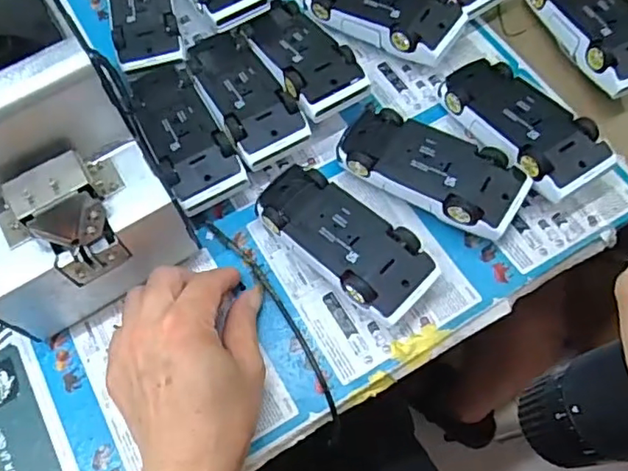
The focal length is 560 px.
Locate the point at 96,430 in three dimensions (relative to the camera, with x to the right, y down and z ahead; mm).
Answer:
(-138, 124, 352)

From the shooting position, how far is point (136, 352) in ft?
1.005

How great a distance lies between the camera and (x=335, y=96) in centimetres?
40.5

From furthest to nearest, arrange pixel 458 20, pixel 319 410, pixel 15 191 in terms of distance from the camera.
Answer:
pixel 458 20
pixel 319 410
pixel 15 191

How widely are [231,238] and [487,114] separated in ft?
0.664

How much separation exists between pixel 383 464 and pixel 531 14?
41.1 cm

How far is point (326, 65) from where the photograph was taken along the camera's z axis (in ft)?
1.340

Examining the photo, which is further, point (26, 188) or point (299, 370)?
point (299, 370)

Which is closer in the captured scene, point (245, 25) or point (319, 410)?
point (319, 410)

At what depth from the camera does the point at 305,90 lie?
40.4 cm

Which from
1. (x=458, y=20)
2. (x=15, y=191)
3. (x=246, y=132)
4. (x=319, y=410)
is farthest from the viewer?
(x=458, y=20)

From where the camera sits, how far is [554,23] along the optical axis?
0.453 m

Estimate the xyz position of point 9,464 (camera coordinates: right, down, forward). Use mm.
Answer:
(-191, 144, 345)

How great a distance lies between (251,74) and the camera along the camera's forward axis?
42.1cm

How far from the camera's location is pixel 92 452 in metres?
0.346

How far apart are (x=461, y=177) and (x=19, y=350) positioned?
12.56 inches

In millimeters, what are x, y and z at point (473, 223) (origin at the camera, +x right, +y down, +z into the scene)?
(103, -8, 369)

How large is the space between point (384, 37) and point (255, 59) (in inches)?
3.99

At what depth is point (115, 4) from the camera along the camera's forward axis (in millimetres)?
456

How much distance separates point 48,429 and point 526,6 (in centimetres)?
48.5

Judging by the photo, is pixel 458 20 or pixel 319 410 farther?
pixel 458 20

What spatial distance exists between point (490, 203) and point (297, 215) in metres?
0.126

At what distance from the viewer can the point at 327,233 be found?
0.366m
